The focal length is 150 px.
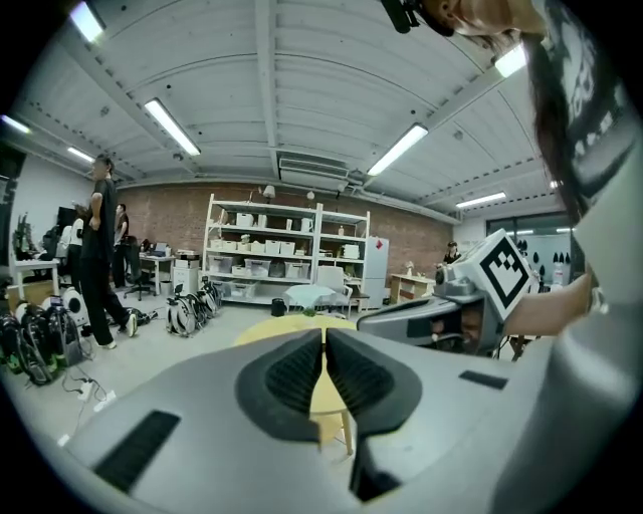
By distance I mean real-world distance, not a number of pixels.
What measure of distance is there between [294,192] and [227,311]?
2725 millimetres

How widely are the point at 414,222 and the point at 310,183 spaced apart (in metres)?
3.05

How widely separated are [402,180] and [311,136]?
2.16 metres

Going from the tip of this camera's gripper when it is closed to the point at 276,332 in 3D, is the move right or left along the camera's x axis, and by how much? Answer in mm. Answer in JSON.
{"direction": "left", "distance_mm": 206}

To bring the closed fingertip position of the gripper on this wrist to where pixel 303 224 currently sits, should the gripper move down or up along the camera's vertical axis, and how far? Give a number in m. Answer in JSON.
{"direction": "up", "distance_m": 0.611}

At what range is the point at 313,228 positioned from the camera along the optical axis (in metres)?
2.80

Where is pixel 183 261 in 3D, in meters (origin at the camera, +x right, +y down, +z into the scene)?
(-2.615, 0.118, 2.256)

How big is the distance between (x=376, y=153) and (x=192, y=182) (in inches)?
154.12

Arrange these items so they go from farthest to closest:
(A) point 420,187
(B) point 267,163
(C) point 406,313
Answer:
(A) point 420,187, (B) point 267,163, (C) point 406,313

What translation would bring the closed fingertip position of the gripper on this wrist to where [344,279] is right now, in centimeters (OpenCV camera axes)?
(39.1, 39.4, 262.1)

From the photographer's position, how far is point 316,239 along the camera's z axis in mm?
2628

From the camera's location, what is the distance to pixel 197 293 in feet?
5.71

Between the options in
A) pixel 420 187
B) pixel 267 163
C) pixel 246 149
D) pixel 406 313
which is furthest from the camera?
pixel 420 187

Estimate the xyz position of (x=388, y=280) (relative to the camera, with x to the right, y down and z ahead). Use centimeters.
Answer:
(167.2, 64.4, 362.8)

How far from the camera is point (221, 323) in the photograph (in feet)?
5.86

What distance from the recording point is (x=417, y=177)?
8.767 ft

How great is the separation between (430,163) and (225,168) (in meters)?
4.21

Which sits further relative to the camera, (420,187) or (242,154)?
(420,187)

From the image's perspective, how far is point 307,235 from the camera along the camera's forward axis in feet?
8.74

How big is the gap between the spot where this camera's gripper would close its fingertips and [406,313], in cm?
8.4

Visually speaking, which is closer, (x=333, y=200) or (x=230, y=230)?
(x=230, y=230)

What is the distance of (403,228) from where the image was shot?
3786 millimetres

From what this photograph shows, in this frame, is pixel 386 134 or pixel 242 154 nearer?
pixel 386 134

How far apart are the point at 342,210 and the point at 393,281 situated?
7.004 ft

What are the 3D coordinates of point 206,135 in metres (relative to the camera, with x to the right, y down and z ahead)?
(-1.896, -1.975, 1.709)

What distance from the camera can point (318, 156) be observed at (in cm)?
229.6

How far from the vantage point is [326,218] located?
9.938ft
